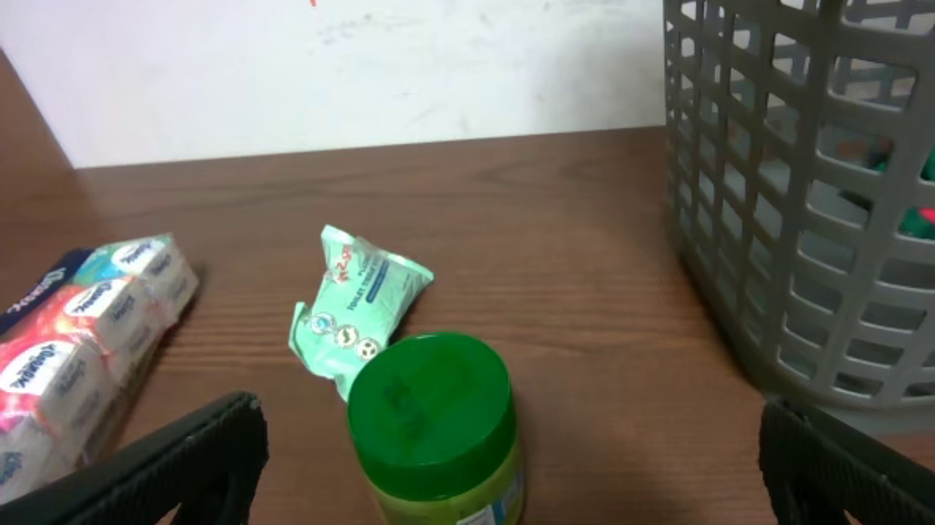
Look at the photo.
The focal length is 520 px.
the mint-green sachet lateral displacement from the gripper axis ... left 88 mm
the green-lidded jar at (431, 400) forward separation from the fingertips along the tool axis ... 84 mm
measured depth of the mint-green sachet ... 338 mm
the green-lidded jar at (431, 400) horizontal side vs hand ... left
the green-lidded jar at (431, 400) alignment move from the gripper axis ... left 30 mm, down 74 mm
